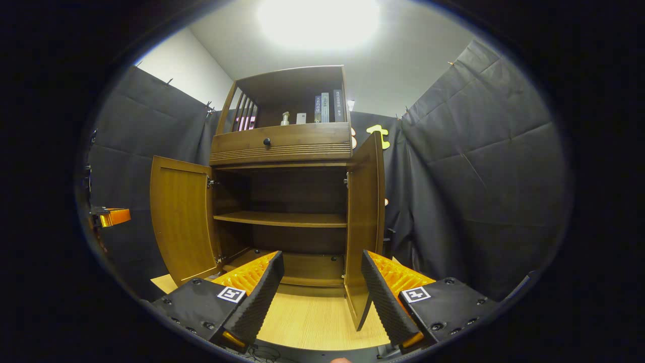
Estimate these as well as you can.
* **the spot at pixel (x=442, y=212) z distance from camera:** 31.9 inches
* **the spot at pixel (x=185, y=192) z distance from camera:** 16.4 inches
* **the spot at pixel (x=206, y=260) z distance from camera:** 18.6 inches
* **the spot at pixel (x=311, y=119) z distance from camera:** 33.3 inches
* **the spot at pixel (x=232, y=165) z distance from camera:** 21.3 inches
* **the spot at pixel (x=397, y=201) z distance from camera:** 50.7 inches
